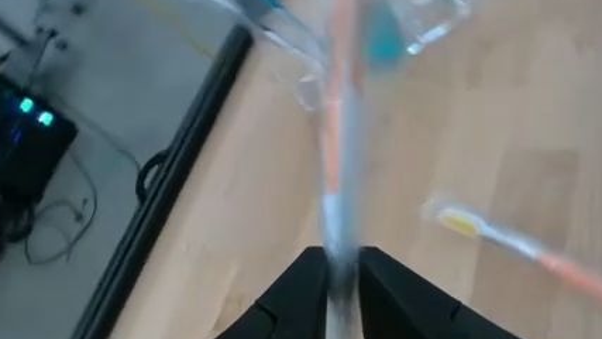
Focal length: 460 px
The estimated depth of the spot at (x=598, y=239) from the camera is 27.7 centimeters.
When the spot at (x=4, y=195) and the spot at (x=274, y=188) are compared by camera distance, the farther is the spot at (x=4, y=195).
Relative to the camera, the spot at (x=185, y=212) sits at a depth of 45.5 centimeters.
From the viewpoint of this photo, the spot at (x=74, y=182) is 217.8 centimeters away.
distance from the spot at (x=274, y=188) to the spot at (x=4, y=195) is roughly 233.1 centimeters
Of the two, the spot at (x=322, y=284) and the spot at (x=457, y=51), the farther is the spot at (x=457, y=51).
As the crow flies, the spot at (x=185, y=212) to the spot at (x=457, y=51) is 29.6 centimeters.
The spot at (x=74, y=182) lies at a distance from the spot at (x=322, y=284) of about 236.5 centimeters.
